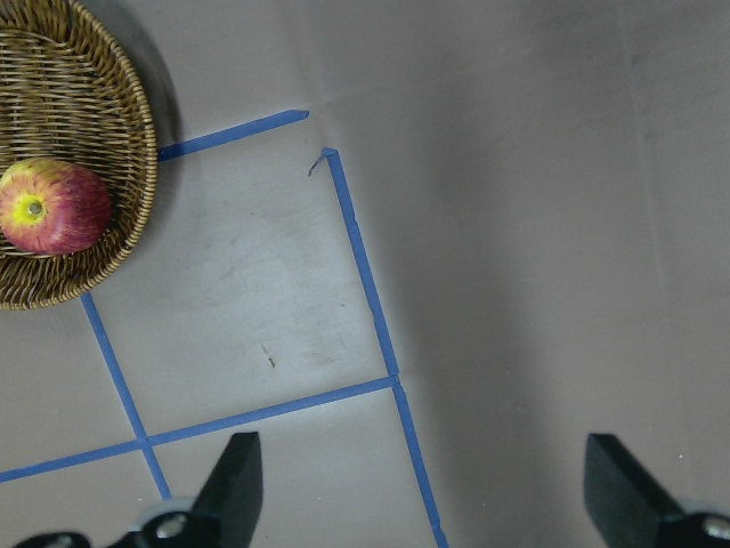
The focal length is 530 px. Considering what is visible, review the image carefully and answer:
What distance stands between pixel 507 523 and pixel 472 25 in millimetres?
427

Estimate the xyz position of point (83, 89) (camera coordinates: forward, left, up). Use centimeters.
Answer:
(39.6, 21.6, 13.8)

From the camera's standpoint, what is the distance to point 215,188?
41.5 centimetres

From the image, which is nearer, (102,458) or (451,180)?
(451,180)

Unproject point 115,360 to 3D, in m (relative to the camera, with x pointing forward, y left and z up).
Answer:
(0.451, 0.218, -0.075)

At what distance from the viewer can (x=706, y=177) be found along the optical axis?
0.413 meters

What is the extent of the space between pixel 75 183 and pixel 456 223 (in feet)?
0.913

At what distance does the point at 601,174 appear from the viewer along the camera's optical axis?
41.2 centimetres

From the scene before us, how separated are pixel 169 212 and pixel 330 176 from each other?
132mm

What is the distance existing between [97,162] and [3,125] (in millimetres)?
75

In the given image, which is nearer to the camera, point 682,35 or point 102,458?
point 682,35

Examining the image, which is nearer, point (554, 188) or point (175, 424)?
point (554, 188)

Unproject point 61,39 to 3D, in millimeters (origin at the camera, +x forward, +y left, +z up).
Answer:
(384, 226, 171)

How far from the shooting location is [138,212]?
0.388m

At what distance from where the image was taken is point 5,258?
0.419m

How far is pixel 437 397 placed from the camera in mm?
457

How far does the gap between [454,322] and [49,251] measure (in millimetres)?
305

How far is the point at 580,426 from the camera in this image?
46.3 centimetres

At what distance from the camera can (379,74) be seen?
395mm

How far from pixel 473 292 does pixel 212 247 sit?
0.216m

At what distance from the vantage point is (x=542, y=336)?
44.4 centimetres
